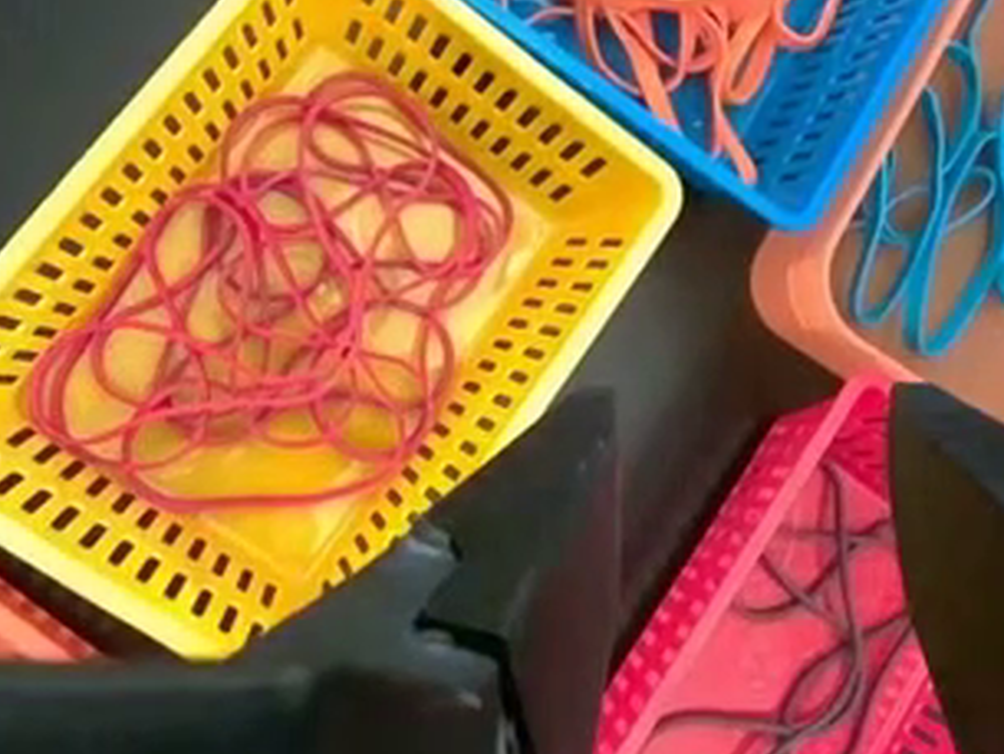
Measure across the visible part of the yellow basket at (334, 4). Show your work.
Physical size ~ 15.1 cm
Edges: (57, 577), (515, 51)
Size in the image = sqrt((515 - 57)**2 + (577 - 51)**2) = 697 px
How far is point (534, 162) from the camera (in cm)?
29.1
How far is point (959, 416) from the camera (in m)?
0.095
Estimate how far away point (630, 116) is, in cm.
26.3
